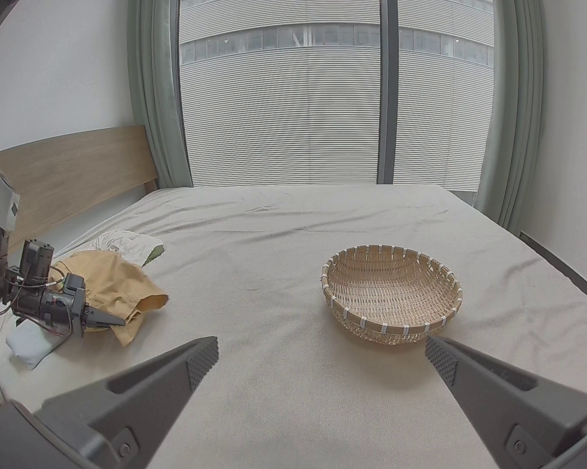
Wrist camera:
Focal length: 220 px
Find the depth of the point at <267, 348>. about 376 millimeters
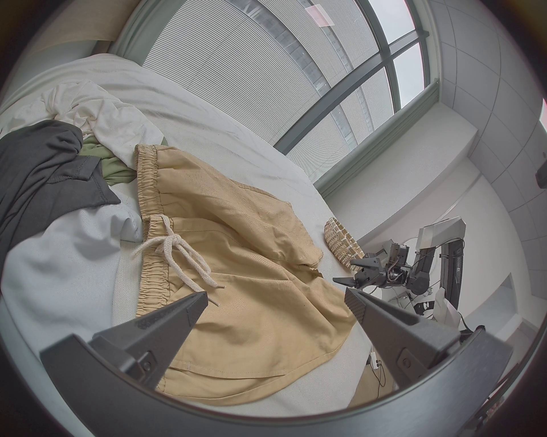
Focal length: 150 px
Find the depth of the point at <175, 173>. about 166 millimeters
